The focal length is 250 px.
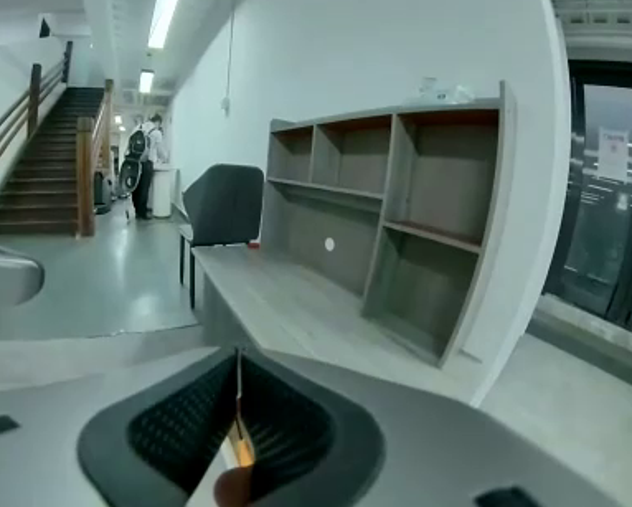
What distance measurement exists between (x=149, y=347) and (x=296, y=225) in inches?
37.16

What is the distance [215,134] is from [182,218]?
1755 mm

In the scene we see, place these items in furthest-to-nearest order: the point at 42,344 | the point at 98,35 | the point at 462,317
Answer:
the point at 98,35, the point at 42,344, the point at 462,317

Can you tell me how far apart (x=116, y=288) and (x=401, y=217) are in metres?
1.609

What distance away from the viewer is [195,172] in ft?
7.941

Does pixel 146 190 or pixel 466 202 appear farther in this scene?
pixel 146 190

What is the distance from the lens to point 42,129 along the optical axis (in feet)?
6.944

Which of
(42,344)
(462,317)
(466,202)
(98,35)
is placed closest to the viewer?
(462,317)

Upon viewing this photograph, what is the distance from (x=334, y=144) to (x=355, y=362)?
689 mm

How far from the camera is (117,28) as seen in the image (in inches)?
62.92

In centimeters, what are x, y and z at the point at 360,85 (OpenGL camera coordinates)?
(18.2, 57.0, -77.2)

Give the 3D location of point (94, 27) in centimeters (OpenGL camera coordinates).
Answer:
(-221.7, 249.9, -132.7)

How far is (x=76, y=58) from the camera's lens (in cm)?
266.5

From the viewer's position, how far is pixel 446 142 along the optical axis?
603 millimetres

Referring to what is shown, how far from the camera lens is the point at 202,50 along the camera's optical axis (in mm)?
1990

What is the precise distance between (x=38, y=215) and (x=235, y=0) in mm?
3012

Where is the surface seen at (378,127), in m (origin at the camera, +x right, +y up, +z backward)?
(0.209, 0.379, -0.734)

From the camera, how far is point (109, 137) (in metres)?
2.771

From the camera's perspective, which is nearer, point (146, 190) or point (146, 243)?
point (146, 243)

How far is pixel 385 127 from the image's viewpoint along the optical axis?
28.34 inches

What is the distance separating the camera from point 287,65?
1.041 metres

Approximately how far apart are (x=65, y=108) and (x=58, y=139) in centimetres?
124.4
